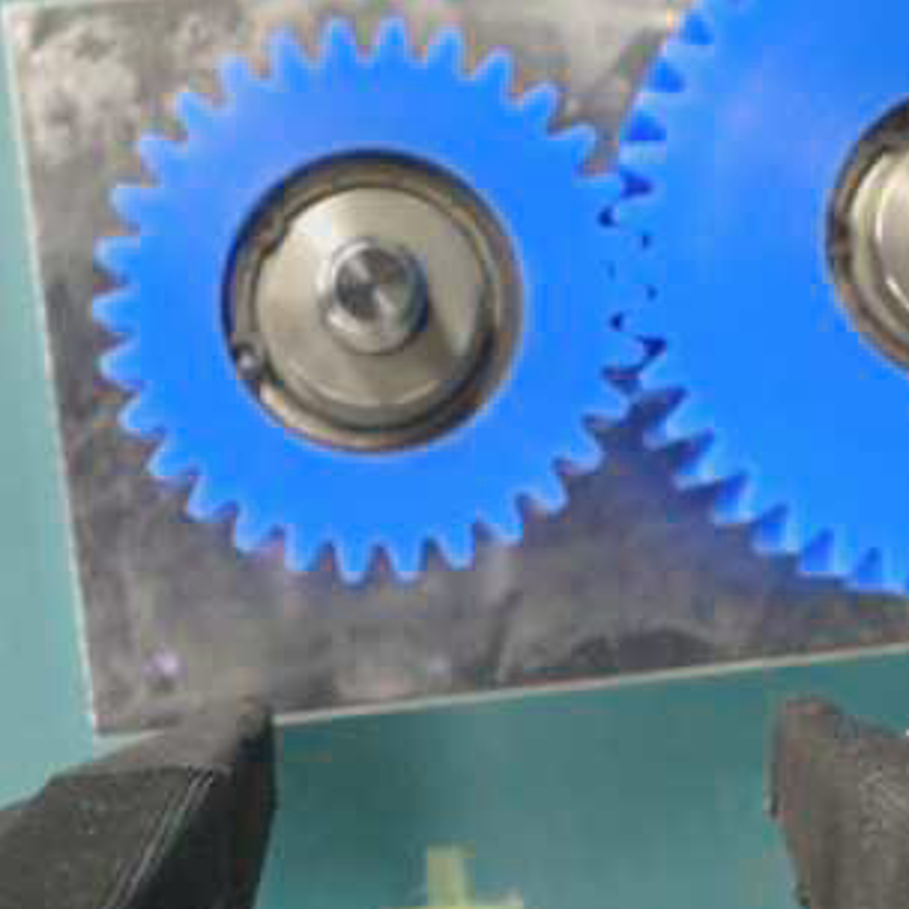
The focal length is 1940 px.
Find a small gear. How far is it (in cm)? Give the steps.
Position in the image: (363, 309)
Opposite edges: (100, 319), (613, 283)
Apparent size = sqrt((613 - 100)**2 + (319 - 283)**2) = 514 px
Actual size ~ 5.8 cm
Depth = focal length * actual size / apparent size = 1940 * 5.8 / 514 = 21.9 cm
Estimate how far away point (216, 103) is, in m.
0.256
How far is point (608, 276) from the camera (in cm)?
22.0
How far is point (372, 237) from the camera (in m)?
0.207
